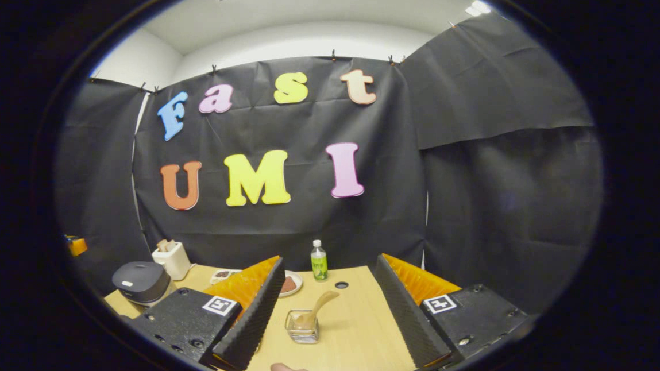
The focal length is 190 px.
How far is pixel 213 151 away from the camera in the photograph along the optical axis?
83.3 centimetres

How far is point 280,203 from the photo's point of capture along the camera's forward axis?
2.915 ft

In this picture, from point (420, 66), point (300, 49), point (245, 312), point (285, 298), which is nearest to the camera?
point (245, 312)

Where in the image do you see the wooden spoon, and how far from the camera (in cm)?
(316, 308), 34.1 cm

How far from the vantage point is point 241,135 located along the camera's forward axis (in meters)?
0.862

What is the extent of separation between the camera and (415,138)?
0.908m

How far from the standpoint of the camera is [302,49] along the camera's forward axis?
2.918 feet

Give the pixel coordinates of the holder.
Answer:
(302,327)

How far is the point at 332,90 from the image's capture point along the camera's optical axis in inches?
35.71

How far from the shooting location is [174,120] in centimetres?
75.9

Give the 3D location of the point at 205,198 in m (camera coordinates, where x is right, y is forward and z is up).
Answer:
(-0.664, 0.821, -0.078)

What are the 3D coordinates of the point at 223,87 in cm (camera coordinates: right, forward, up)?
(-63.3, 81.3, 68.0)

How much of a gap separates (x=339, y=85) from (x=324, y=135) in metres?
0.373

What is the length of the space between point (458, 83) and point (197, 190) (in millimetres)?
1444

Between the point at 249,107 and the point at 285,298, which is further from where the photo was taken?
the point at 249,107

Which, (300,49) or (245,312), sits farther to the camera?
(300,49)

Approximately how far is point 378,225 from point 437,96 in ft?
2.720

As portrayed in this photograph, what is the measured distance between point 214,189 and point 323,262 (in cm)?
69.0

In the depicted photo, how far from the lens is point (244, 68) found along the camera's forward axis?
82.3 cm
